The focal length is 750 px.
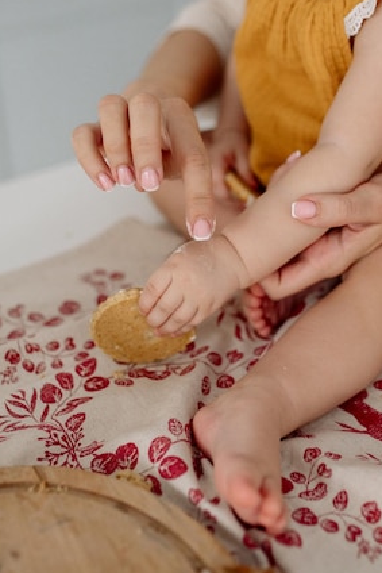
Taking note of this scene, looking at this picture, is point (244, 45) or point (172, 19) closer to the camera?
point (244, 45)

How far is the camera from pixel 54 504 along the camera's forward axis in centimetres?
45

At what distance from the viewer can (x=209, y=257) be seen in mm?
554

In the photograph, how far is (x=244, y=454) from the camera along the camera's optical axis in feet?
1.52

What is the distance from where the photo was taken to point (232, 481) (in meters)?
0.44

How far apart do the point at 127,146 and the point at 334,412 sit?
0.25 m

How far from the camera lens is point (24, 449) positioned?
52 centimetres

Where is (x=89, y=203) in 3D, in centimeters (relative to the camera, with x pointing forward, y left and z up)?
(80, 11, 9)

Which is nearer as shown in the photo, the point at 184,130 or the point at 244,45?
the point at 184,130

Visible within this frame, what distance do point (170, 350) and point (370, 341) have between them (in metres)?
0.15

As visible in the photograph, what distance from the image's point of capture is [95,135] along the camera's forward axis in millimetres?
551

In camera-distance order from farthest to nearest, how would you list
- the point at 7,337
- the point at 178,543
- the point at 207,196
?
the point at 7,337, the point at 207,196, the point at 178,543

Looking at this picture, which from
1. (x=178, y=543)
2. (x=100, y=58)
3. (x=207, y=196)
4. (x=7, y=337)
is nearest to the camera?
(x=178, y=543)

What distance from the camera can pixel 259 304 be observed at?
60 cm

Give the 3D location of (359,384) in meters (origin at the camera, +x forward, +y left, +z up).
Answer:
(0.55, -0.12, -0.07)

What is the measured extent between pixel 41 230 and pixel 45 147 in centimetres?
76

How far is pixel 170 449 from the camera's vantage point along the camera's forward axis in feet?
1.62

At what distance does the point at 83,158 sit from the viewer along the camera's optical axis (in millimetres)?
544

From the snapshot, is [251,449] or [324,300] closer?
[251,449]

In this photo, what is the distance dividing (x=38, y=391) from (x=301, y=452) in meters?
0.20

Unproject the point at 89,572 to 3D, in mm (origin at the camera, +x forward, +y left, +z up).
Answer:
(419, 56, -157)

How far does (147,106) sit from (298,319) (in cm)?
20

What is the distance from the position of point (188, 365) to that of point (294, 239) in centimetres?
13
